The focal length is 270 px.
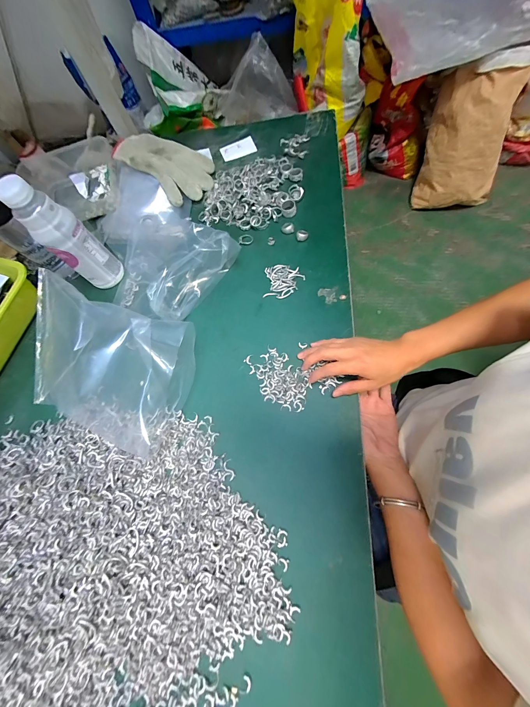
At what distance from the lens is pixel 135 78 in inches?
57.74

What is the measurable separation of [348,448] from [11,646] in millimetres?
449

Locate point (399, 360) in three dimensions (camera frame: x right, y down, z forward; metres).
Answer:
(0.179, 0.010, 0.353)

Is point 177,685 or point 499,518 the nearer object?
point 499,518

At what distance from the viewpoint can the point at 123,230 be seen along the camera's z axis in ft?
1.732

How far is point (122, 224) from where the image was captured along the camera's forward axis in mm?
533

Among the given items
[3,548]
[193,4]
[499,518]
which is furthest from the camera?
[193,4]

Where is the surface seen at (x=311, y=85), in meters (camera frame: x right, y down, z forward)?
(0.208, -1.199, 1.188)

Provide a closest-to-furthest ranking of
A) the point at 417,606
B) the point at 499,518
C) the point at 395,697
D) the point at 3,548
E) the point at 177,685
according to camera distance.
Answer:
the point at 499,518
the point at 417,606
the point at 177,685
the point at 3,548
the point at 395,697

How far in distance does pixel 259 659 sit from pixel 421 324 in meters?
1.202

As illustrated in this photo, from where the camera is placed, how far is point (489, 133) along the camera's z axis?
1057 mm

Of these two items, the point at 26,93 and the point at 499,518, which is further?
the point at 26,93

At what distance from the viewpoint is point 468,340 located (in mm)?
335

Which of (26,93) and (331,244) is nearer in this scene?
(331,244)

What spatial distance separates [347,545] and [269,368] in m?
0.247

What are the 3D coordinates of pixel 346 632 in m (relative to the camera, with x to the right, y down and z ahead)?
(0.094, 0.321, 0.306)

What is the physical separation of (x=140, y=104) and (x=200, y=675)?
2.217 metres

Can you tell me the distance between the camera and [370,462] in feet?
1.204

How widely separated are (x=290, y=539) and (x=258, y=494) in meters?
0.065

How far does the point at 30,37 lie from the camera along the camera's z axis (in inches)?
55.05

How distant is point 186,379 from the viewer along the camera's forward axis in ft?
1.364

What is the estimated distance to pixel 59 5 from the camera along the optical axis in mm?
398

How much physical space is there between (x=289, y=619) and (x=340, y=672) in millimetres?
73
